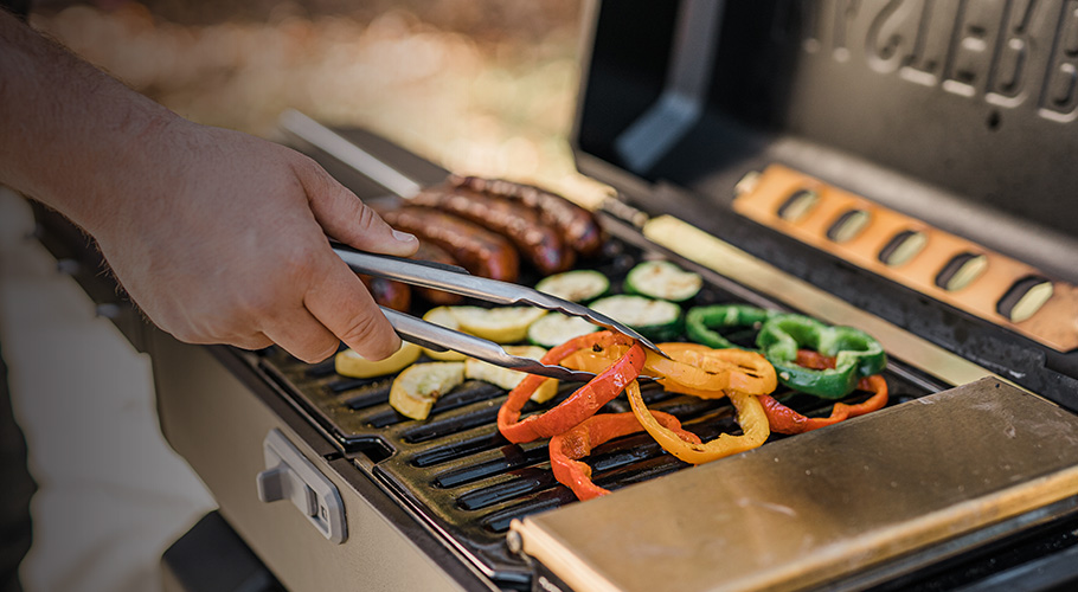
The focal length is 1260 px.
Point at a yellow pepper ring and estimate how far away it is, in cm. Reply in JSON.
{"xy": [716, 445], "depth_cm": 62.7}
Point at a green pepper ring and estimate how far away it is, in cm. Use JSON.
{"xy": [825, 342], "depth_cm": 73.1}
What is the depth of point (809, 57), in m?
0.87
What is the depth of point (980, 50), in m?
0.76
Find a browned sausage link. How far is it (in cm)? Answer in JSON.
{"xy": [506, 224], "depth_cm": 88.5}
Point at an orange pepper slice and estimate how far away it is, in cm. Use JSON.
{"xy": [592, 438], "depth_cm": 64.7}
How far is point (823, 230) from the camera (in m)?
0.84
